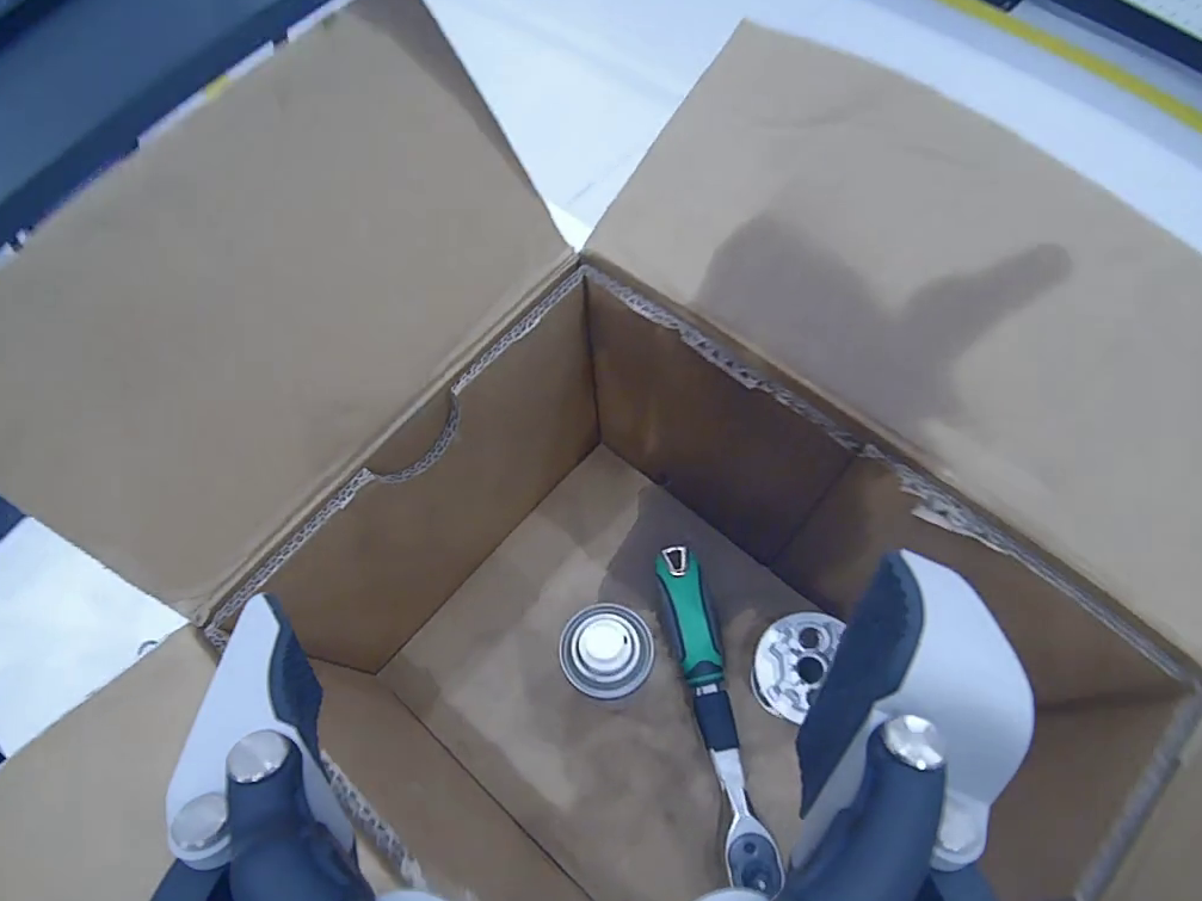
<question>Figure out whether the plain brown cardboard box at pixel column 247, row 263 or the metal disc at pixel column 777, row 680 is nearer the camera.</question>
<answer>plain brown cardboard box</answer>
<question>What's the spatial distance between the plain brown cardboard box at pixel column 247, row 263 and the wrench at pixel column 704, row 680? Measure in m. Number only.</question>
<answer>0.29</answer>
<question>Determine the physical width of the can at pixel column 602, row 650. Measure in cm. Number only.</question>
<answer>6</answer>
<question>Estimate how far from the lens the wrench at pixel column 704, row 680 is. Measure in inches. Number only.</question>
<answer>13</answer>
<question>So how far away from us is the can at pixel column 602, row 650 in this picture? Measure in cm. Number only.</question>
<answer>33</answer>
